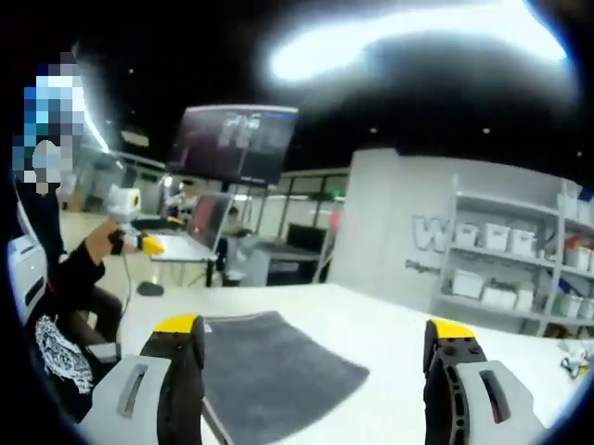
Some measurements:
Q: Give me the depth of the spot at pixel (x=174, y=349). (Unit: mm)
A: 62mm from the camera.
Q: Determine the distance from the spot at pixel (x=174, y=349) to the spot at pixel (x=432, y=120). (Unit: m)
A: It comes to 2.875m.
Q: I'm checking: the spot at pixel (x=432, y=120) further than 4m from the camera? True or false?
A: False
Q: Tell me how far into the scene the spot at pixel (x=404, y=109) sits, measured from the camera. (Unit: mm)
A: The spot at pixel (x=404, y=109) sits about 1966mm away.
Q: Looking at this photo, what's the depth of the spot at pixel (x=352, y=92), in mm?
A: Close to 2035mm.
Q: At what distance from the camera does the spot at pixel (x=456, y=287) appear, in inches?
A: Roughly 67.2in from the viewpoint.
